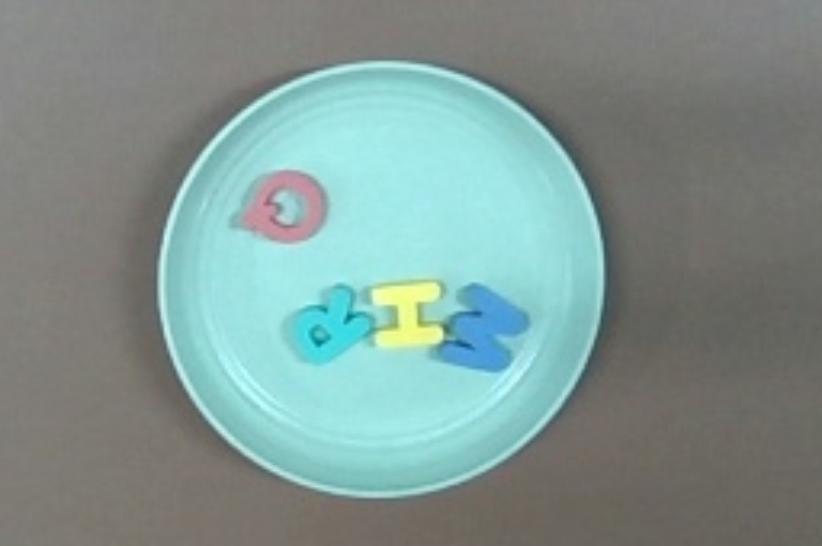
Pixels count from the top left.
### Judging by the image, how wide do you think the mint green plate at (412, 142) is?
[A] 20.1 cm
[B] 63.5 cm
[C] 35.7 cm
[A] 20.1 cm

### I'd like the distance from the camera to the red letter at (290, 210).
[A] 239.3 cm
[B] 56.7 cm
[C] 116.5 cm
[B] 56.7 cm

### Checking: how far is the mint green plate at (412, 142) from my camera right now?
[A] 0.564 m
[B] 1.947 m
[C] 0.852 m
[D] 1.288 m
[A] 0.564 m

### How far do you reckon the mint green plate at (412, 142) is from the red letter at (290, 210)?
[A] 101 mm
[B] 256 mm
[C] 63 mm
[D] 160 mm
[C] 63 mm

